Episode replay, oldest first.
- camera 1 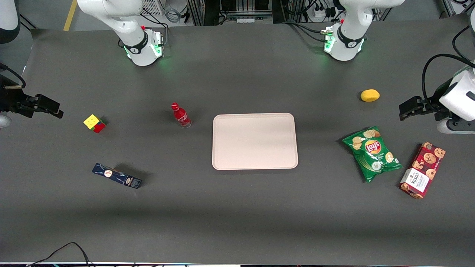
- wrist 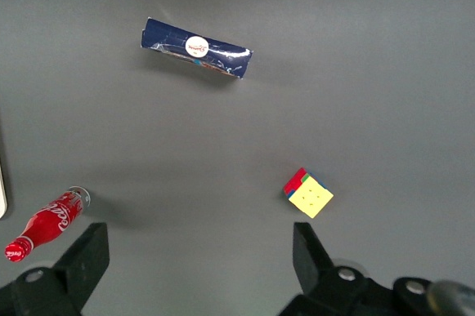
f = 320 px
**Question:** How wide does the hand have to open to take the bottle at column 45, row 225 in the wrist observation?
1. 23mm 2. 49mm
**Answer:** 2

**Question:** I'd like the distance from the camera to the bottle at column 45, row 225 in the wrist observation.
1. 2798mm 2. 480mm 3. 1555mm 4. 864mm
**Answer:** 2

